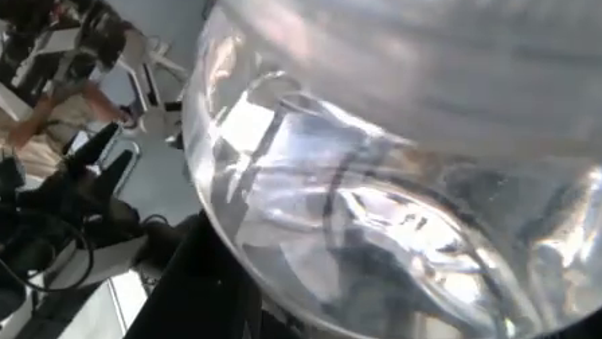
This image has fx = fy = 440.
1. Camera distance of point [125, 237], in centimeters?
67.1 centimeters
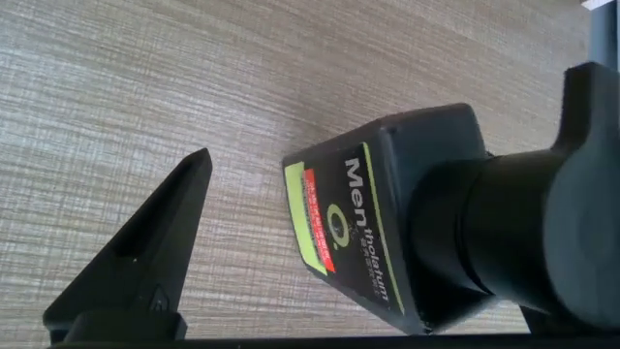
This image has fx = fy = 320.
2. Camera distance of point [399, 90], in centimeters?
20.3 centimeters
